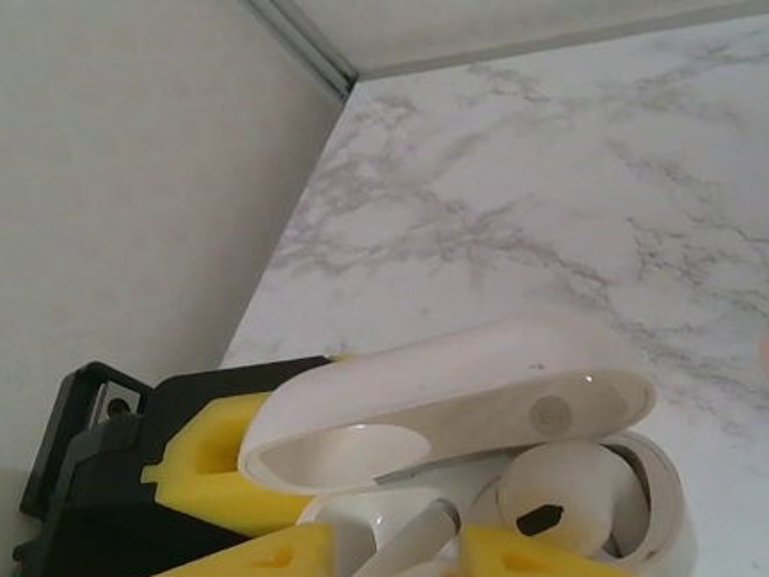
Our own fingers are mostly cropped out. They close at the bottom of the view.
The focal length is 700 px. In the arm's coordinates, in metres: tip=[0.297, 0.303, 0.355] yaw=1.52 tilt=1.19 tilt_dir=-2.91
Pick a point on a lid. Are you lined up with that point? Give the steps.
Lid: at (539, 377)
Spot straight below the gripper: (405, 559)
Error right in the image ~ 0.026 m
Error up in the image ~ 0.015 m
Image right, in the arm's axes = (cos(yaw), sin(yaw)) = (cos(1.52), sin(1.52)) = (0.051, 0.999)
Image up, in the arm's axes = (-sin(yaw), cos(yaw)) = (-0.999, 0.051)
Move = error right * image right + error up * image up = 0.026 * (0.051, 0.999) + 0.015 * (-0.999, 0.051) = (-0.014, 0.027) m
Target = tip + move = (0.297, 0.303) + (-0.014, 0.027) = (0.283, 0.330) m
Distance to move = sqrt((-0.014)**2 + 0.027**2) = 0.030 m
Lined up (within 0.02 m)? 0.030 >= 0.02, so no
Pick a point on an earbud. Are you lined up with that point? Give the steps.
Earbud: at (569, 496)
Spot straight below the gripper: (405, 559)
Error right in the image ~ 0.022 m
Error up in the image ~ 0.005 m
Image right, in the arm's axes = (cos(yaw), sin(yaw)) = (cos(1.52), sin(1.52)) = (0.051, 0.999)
Image up, in the arm's axes = (-sin(yaw), cos(yaw)) = (-0.999, 0.051)
Move = error right * image right + error up * image up = 0.022 * (0.051, 0.999) + 0.005 * (-0.999, 0.051) = (-0.004, 0.022) m
Target = tip + move = (0.297, 0.303) + (-0.004, 0.022) = (0.293, 0.325) m
Distance to move = sqrt((-0.004)**2 + 0.022**2) = 0.022 m
Lined up (within 0.02 m)? 0.022 >= 0.02, so no
